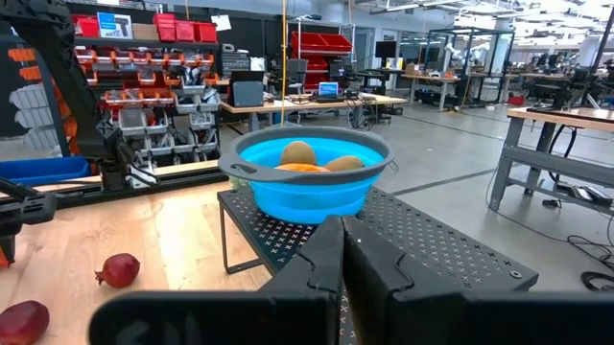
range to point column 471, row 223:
239 cm
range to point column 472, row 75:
597 cm
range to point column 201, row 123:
234 cm
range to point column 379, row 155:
40 cm
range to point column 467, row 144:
452 cm
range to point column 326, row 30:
548 cm
